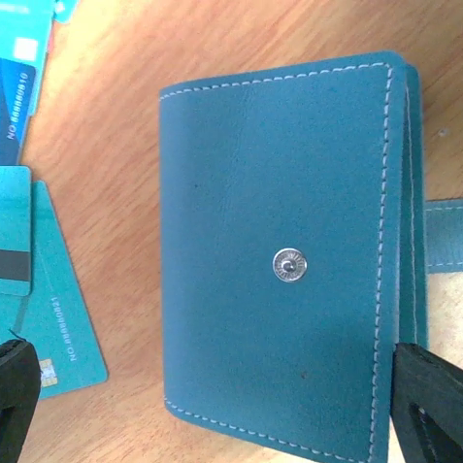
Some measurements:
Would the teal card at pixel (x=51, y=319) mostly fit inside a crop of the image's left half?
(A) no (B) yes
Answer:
(B)
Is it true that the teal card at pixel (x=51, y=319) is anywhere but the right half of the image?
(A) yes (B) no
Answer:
(A)
